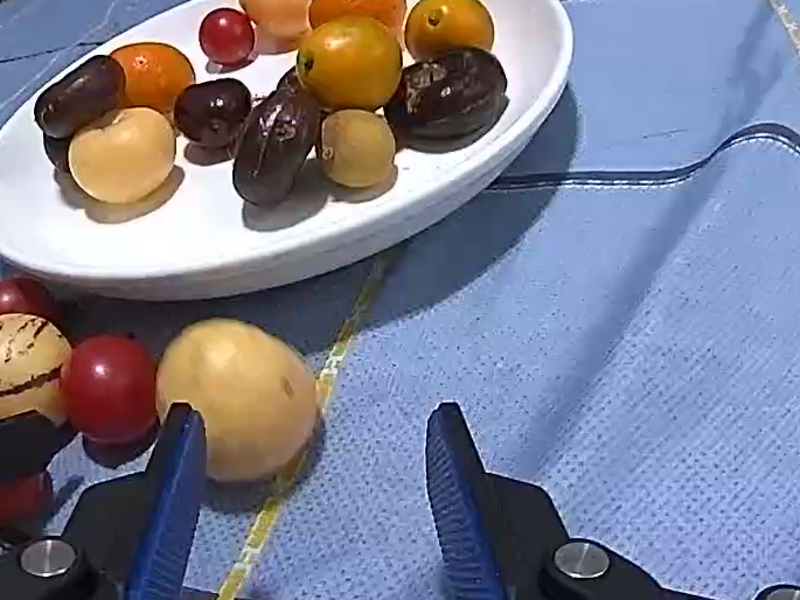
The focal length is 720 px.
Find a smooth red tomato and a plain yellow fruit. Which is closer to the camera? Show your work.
Smooth red tomato: pixel (109, 382), depth ≈ 19.2 cm
Plain yellow fruit: pixel (244, 382), depth ≈ 16.4 cm
Comparison: 16.4 < 19.2
Closer to the camera: plain yellow fruit
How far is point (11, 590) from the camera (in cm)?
7.0
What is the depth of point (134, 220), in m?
0.28
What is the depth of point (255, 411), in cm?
16.3
